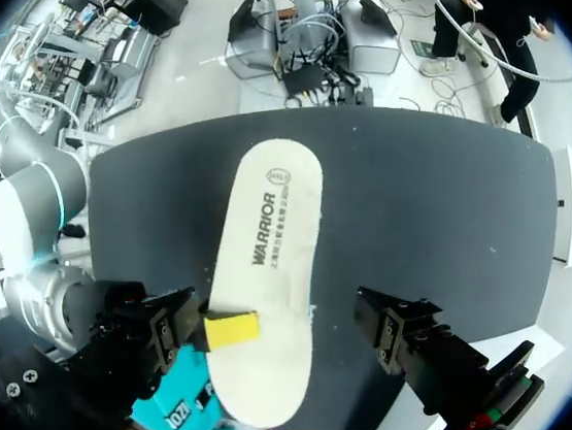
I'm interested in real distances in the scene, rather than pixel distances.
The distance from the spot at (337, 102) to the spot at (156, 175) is 82 centimeters.
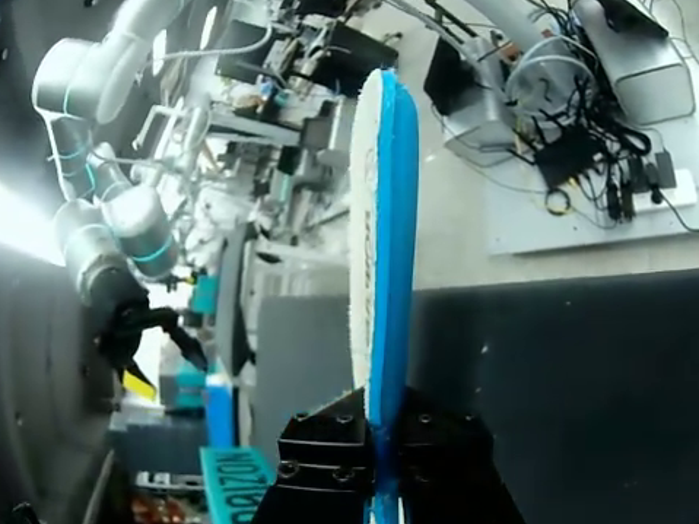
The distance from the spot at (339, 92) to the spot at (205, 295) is 213 centimeters.
